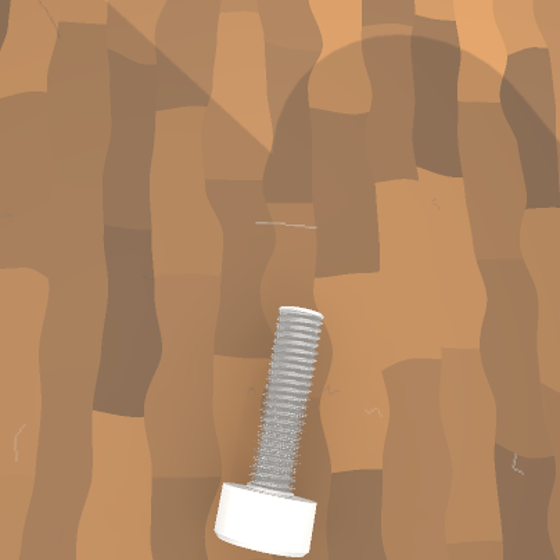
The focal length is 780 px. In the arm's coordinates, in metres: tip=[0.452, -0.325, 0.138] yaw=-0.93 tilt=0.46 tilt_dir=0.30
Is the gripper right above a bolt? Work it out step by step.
Bolt: pixel (270, 499)
Where the gripper would land: (237, 454)
Gap right in the picture ≈ 0.005 m
Gap up in the picture ≈ -0.009 m
Picture right, in the arm's axes = (cos(yaw), sin(yaw)) = (cos(-0.93), sin(-0.93)) = (0.598, -0.802)
Picture up, in the arm's axes = (-sin(yaw), cos(yaw)) = (0.802, 0.598)
Move = gap right × picture right + gap up × picture up = 0.005 × (0.598, -0.802) + (-0.009) × (0.802, 0.598) = (-0.004, -0.009) m
Target = tip + move = (0.452, -0.325) + (-0.004, -0.009) = (0.448, -0.334) m
Length of the move = √((-0.004)² + (-0.009)²) = 0.010 m
Lined up (within 0.02 m)? 0.010 < 0.02, so yes
